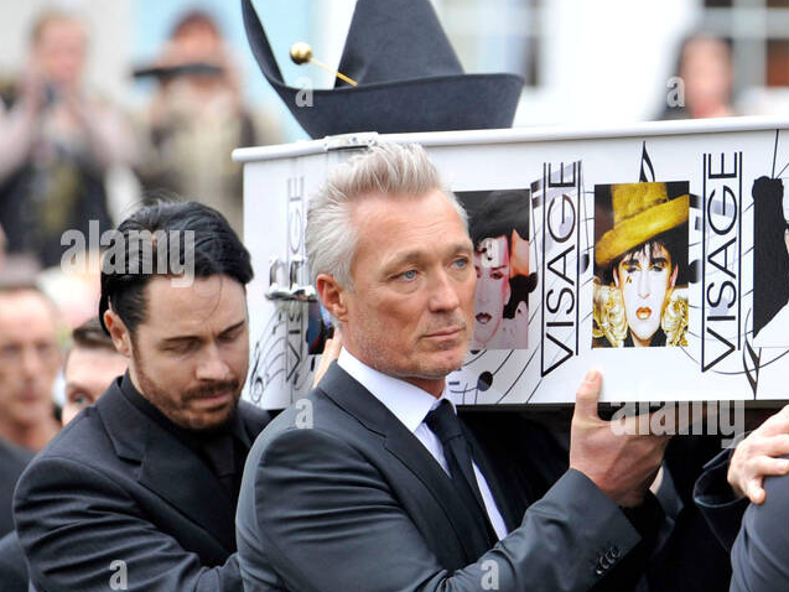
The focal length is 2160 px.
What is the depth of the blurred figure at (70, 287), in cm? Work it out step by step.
Edge pixels: (70, 257), (70, 330)
Actual size: about 25.4 cm
Apparent size = 330 - 257 = 73 px
Depth = focal length * actual size / apparent size = 2160 * 25.4 / 73 = 751.6 cm
